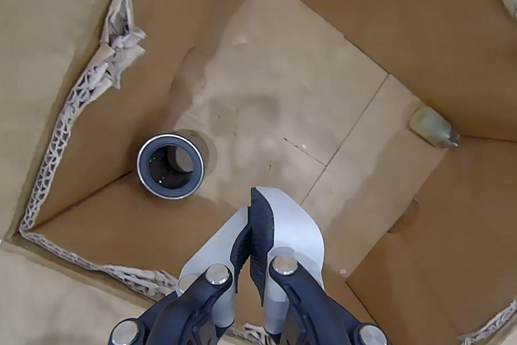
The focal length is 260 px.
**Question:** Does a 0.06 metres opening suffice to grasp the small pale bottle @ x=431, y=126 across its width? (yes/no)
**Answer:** Yes.

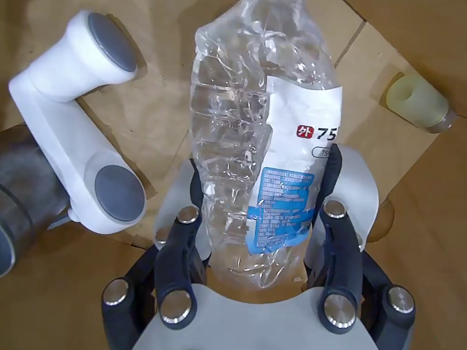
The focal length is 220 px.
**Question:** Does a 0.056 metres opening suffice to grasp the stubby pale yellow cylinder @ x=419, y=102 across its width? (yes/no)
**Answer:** Yes.

